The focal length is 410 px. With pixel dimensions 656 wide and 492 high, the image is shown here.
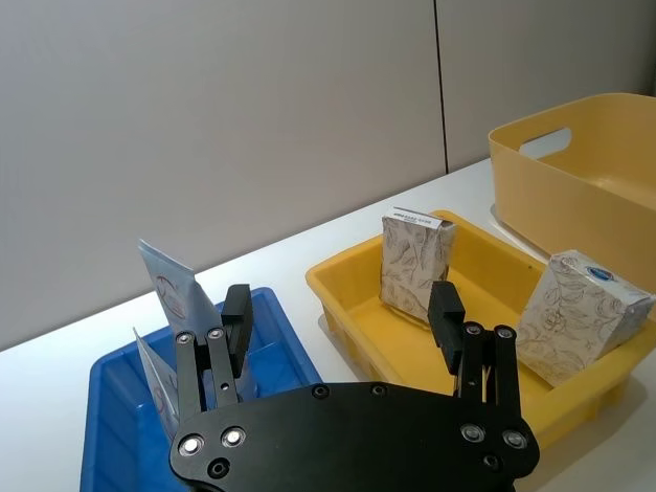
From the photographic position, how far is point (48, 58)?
1.315 feet

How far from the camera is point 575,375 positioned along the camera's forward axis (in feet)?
0.919

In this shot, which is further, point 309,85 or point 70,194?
point 309,85

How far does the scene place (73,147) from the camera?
443 mm

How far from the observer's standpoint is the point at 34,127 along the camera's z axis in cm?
41.9

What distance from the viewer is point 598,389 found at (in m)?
0.272

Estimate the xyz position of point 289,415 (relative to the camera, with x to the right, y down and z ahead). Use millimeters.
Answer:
(-11, 49, 119)

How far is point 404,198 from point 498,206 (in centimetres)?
17.6

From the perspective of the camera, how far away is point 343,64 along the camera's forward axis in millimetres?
552

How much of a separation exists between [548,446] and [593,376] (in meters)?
0.077

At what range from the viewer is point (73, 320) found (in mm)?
528

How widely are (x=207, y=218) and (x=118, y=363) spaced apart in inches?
8.93

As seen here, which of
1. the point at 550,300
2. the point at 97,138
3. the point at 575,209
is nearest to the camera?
the point at 550,300

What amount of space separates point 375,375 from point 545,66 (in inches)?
25.93

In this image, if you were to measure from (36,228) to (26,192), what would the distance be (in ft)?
0.143

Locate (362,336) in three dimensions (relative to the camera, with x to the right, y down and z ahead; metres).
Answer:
(0.029, 0.075, 0.343)

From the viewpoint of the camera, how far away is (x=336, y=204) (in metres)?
0.651

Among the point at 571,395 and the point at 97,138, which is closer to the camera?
the point at 571,395

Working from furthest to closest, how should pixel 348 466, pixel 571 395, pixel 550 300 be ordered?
pixel 550 300 > pixel 571 395 > pixel 348 466

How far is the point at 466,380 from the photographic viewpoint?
0.144 metres

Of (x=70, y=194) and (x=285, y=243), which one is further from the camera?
(x=285, y=243)

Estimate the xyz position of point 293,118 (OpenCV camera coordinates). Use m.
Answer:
(-0.046, -0.170, 0.552)

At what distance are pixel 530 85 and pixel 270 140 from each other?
0.497 metres
